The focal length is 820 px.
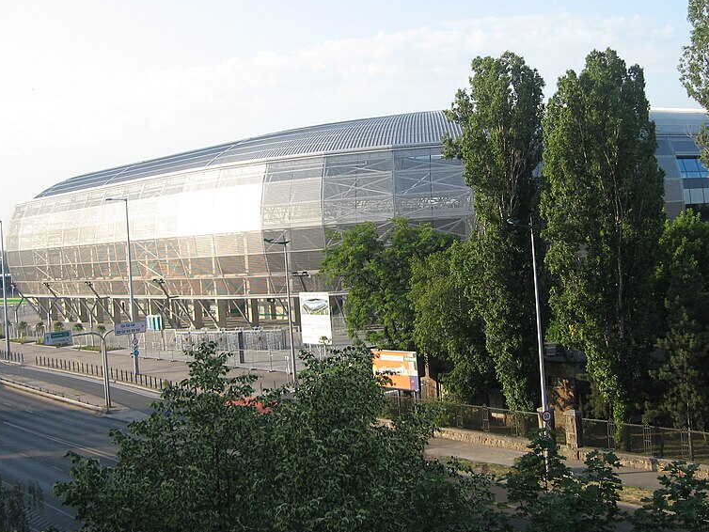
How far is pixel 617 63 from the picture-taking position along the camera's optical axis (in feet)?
102

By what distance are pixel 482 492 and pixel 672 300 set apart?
20.4 m

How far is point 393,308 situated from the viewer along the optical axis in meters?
42.1

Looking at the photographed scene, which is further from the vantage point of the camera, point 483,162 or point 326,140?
point 326,140

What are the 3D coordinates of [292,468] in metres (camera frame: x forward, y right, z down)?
(10.37, -0.76, 2.53)

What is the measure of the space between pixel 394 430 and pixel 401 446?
1.42m

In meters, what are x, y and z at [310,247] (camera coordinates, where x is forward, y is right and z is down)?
(68.79, -3.61, -1.54)

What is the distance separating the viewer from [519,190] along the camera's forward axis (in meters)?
34.1

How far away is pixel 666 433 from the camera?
29.0m

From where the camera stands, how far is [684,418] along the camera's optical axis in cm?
2883

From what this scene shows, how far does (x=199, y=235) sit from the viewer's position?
76.4 metres

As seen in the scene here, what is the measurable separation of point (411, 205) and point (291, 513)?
55.3 m

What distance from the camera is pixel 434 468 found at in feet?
41.4

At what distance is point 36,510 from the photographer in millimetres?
26963

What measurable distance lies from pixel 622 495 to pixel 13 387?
5046 centimetres

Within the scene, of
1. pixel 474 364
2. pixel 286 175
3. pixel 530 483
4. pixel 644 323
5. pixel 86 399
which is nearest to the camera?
pixel 530 483

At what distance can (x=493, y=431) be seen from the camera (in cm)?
3476

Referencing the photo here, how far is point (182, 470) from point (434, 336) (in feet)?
89.1

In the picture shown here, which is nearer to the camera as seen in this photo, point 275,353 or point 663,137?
point 275,353

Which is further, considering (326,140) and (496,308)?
(326,140)

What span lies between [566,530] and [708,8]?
80.4 ft

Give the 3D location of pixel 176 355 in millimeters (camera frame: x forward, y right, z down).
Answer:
(70467, -14956, 7548)

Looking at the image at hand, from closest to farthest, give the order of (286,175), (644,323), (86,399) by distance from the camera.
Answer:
(644,323), (86,399), (286,175)
